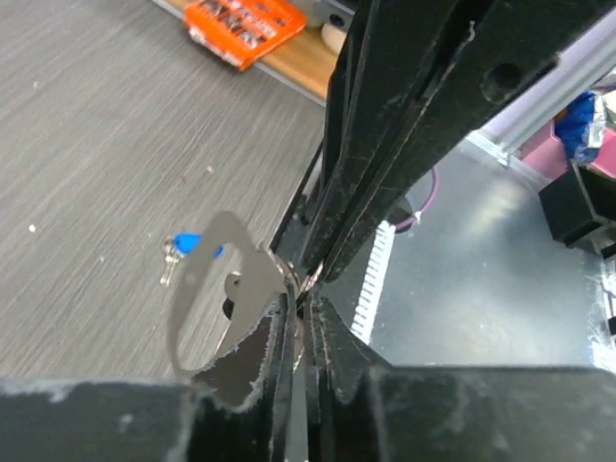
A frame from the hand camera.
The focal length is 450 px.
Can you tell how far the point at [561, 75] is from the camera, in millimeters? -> 702 millimeters
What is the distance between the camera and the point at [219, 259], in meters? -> 0.444 meters
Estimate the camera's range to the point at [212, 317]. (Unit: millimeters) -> 409 millimeters
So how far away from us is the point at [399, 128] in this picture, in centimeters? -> 12.1 centimeters
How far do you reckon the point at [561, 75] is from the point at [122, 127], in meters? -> 0.649 meters
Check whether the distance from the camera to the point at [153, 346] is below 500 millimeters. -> yes
